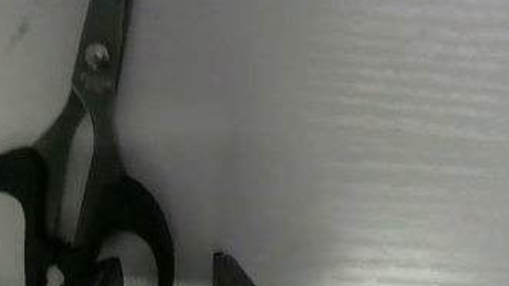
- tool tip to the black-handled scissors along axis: 16 mm
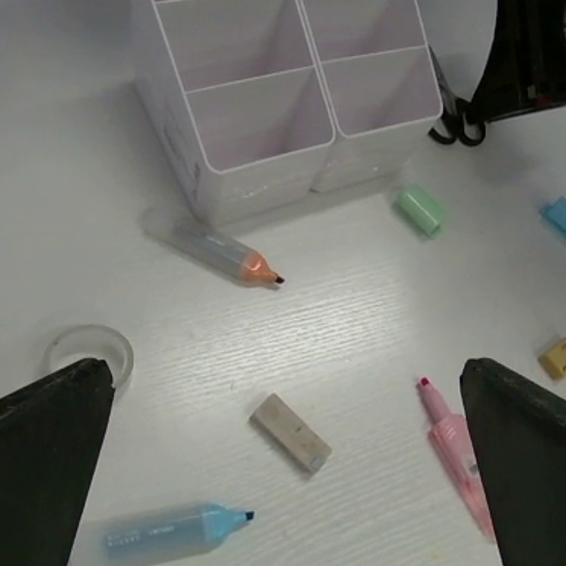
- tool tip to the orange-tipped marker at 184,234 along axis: 215 mm
